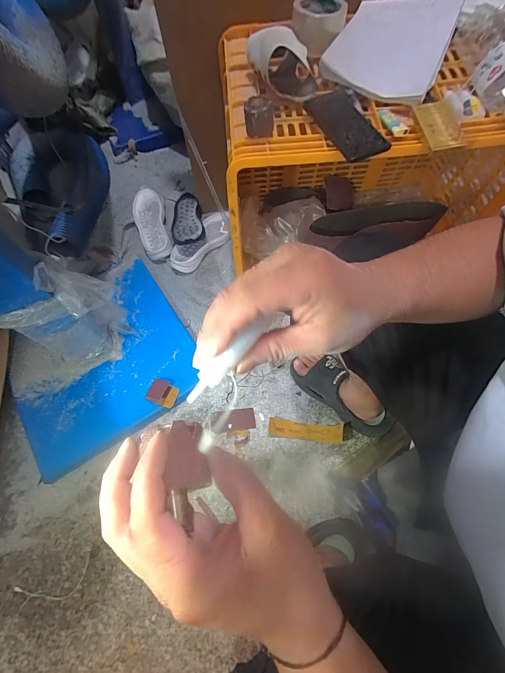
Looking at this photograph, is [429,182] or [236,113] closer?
[236,113]

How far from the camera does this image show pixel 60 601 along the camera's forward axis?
0.620 meters

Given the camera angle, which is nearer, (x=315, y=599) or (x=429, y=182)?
(x=315, y=599)

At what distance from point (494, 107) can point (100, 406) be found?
3.319 ft

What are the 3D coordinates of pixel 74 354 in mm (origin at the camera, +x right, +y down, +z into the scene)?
(-464, 55, 747)

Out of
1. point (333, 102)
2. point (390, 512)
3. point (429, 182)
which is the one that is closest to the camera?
point (390, 512)

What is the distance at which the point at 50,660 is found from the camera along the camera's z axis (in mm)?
574

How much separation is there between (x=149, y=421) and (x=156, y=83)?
106.8 centimetres

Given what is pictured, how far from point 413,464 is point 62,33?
1.984 m

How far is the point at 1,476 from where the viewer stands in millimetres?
723

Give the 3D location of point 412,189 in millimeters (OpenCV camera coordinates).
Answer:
(520, -470, 1028)

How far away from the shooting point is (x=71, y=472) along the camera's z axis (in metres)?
0.721

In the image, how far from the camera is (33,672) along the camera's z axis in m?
0.566

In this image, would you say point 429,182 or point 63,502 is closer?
point 63,502

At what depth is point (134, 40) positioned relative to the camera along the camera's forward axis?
1.010 meters

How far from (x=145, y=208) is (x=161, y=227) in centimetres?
9.4

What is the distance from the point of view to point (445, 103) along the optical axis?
1.745 feet

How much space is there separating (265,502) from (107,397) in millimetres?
738

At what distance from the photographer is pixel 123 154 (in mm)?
1208

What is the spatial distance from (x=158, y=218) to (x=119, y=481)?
3.403 ft

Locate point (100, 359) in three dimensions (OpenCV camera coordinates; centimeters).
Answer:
(-42.8, 7.2, 80.9)

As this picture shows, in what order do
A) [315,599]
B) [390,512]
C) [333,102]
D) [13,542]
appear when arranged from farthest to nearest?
[13,542] → [333,102] → [390,512] → [315,599]

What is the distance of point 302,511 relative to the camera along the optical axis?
2.259 feet
